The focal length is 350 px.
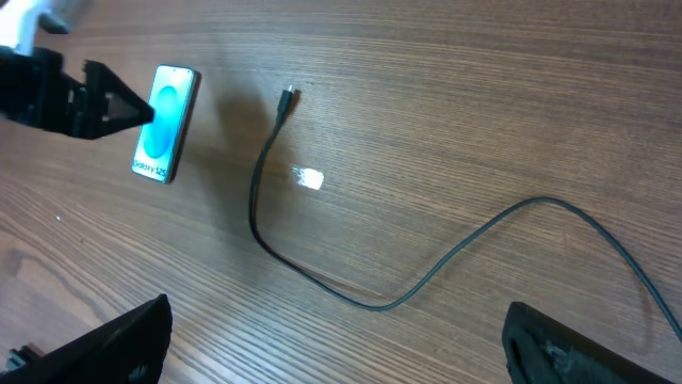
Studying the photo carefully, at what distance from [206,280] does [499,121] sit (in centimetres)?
34.5

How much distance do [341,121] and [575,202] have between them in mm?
213

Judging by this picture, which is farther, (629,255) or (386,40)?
(386,40)

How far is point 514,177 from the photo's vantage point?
283 millimetres

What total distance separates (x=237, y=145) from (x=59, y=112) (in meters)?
0.16

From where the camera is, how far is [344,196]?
0.34 m

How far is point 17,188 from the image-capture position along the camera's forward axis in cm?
56.0

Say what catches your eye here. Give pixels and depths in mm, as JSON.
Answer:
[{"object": "phone", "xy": [165, 122], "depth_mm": 429}]

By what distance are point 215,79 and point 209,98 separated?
24 millimetres

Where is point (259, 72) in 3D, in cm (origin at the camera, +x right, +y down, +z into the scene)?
(-8.9, -13.5, 39.2)

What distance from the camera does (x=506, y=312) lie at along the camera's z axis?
276 millimetres

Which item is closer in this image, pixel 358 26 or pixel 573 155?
pixel 573 155

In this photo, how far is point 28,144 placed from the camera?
21.98 inches

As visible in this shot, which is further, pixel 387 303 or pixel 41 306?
pixel 41 306

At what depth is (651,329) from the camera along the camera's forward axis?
241mm

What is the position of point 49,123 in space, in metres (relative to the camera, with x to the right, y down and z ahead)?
(-0.237, -0.056, 0.282)

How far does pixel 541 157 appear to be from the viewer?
27.6 centimetres

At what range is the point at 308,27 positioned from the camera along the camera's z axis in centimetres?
37.2
